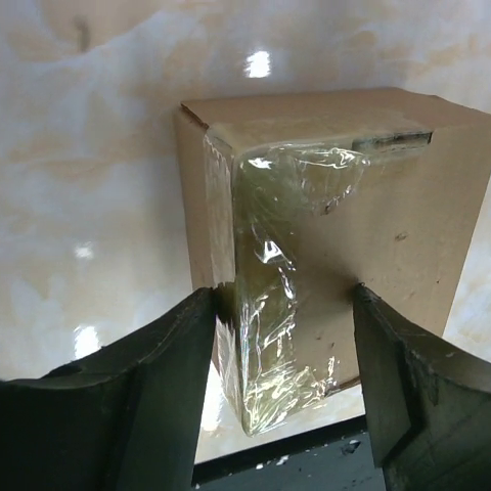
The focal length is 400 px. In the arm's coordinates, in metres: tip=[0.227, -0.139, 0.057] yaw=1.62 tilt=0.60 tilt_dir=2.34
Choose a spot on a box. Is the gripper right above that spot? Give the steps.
Box: at (317, 193)
Where the gripper would land: (283, 297)
Gap right in the image ≈ 0.004 m
Gap up in the image ≈ 0.045 m
Image right, in the arm's axes = (cos(yaw), sin(yaw)) = (cos(1.62), sin(1.62)) = (-0.049, 0.999)
Image up, in the arm's axes = (-sin(yaw), cos(yaw)) = (-0.999, -0.049)
Move = gap right × image right + gap up × image up = 0.004 × (-0.049, 0.999) + 0.045 × (-0.999, -0.049) = (-0.045, 0.002) m
Goal = tip + move = (0.227, -0.139) + (-0.045, 0.002) = (0.182, -0.137) m
Distance to move = √((-0.045)² + 0.002²) = 0.045 m
Lined up (within 0.02 m)? 0.045 ≥ 0.02, so no
